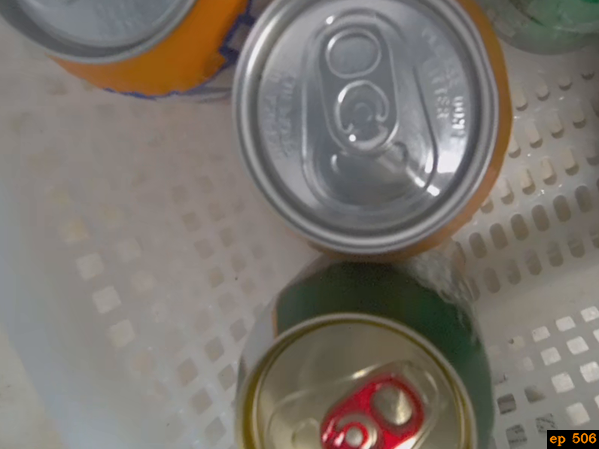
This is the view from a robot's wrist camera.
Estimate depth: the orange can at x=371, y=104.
The orange can at x=371, y=104 appears at a camera distance of 0.099 m.
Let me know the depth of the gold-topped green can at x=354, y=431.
The gold-topped green can at x=354, y=431 is at a depth of 0.114 m.
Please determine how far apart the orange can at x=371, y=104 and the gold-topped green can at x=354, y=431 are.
The vector from the orange can at x=371, y=104 to the gold-topped green can at x=354, y=431 has a length of 0.067 m.
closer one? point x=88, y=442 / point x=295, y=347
Weighing point x=88, y=442 against point x=295, y=347 for camera distance, the nearer is point x=295, y=347.
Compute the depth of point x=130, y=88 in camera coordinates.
The z-distance from the camera to point x=130, y=88 is 0.121 m.
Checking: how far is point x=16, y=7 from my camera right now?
Point x=16, y=7 has a depth from the camera of 0.112 m.
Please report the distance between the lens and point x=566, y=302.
The estimated depth of point x=566, y=302 from the camera is 0.200 m.
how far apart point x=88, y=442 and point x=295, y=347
The real-world distance between point x=88, y=442 and point x=295, y=347 is approximately 0.070 m.
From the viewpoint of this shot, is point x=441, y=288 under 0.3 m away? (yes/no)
Yes.
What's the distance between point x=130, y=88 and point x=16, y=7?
Going straight from point x=130, y=88 to point x=16, y=7 covers 0.026 m.
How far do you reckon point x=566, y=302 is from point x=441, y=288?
distance from point x=566, y=302 to point x=441, y=288 is roughly 0.110 m
